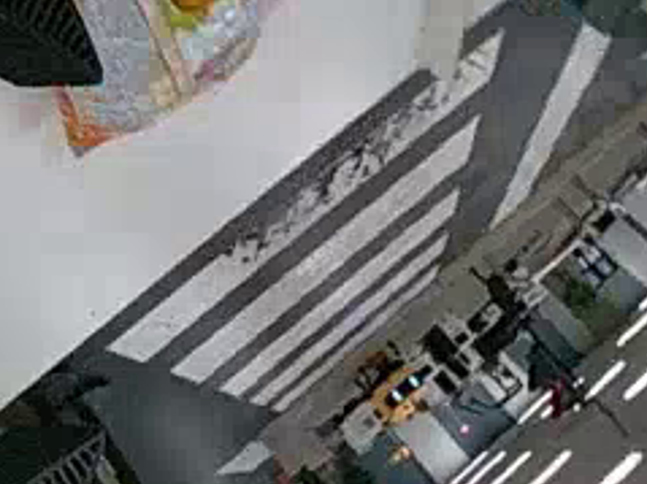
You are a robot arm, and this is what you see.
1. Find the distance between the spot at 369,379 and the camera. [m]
~7.03 m
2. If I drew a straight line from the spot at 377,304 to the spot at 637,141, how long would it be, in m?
~4.66 m
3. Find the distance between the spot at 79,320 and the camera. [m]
~0.57 m
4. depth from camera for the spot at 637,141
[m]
~7.71 m
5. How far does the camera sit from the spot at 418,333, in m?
~8.38 m
